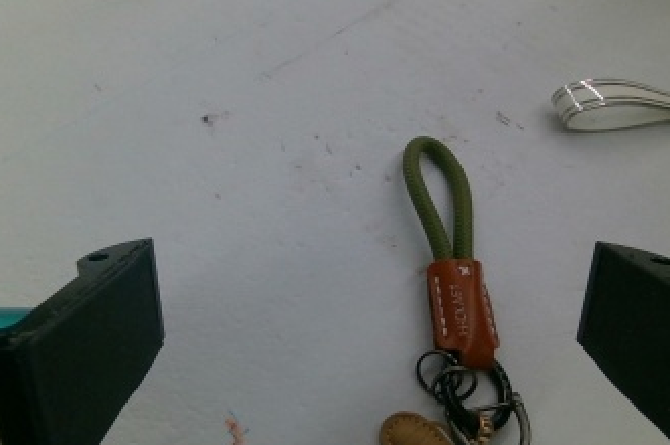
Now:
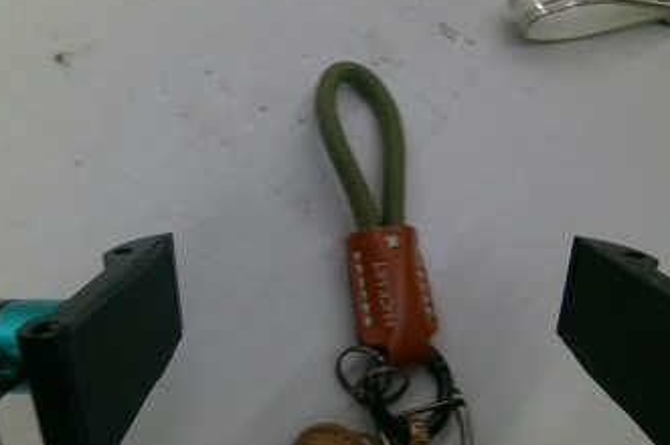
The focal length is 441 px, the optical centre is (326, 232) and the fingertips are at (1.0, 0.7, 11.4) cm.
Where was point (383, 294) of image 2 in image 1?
[457, 310]
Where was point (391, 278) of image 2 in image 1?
[464, 298]
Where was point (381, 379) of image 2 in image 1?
[455, 377]
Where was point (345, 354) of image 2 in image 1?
[423, 358]
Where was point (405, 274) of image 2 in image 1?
[474, 297]
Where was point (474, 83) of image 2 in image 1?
[525, 159]
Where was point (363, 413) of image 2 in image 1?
[437, 407]
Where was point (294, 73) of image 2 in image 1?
[382, 142]
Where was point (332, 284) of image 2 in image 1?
[413, 304]
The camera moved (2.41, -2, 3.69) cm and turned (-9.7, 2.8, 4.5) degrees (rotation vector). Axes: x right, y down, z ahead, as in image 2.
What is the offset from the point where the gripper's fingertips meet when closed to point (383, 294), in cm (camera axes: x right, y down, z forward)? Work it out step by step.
In image 1: (457, 310)
Lens distortion: small
Without the rotation = (457, 310) rotated by (9.7, -2.8, -4.5) degrees = (435, 225)
Disparity in y = 225 - 294 = -69 px
Pixels from centre = 225 - 232 = -7 px
Depth = (focal length · move down - pixels from centre · move ahead) / disparity = (441 · (-2) - (-7) · 3.69) / (-69) = (-882 - (-25.83)) / (-69) = -856.17 / (-69) = 12.4 cm
Right of the camera = (x - centre x) · depth / focal length = (383 - 326) · 12.4 / 441 = 1.6 cm
Down from the camera = (y - centre y) · depth / focal length = (294 - 232) · 12.4 / 441 = 1.7 cm
Offset = (right, down, depth) - fingertips = (1.6, 1.7, 12.4) - (1.0, 0.7, 11.4) = (0.6, 1.0, 1.0) cm
Would the fingertips close on that exact spot? maybe
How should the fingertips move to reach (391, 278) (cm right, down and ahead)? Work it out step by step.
In image 1: (464, 298)
Lens distortion: small
Without the rotation = (464, 298) rotated by (9.7, -2.8, -4.5) degrees = (441, 213)
Disparity in y = 213 - 278 = -65 px
Pixels from centre = 213 - 232 = -19 px
Depth = (focal length · move down - pixels from centre · move ahead) / disparity = (441 · (-2) - (-19) · 3.69) / (-65) = (-882 - (-70.11)) / (-65) = -811.89 / (-65) = 12.5 cm
Right of the camera = (x - centre x) · depth / focal length = (391 - 326) · 12.5 / 441 = 1.8 cm
Down from the camera = (y - centre y) · depth / focal length = (278 - 232) · 12.5 / 441 = 1.3 cm
Offset = (right, down, depth) - fingertips = (1.8, 1.3, 12.5) - (1.0, 0.7, 11.4) = (0.8, 0.6, 1.1) cm
Would the fingertips close on that exact spot? maybe
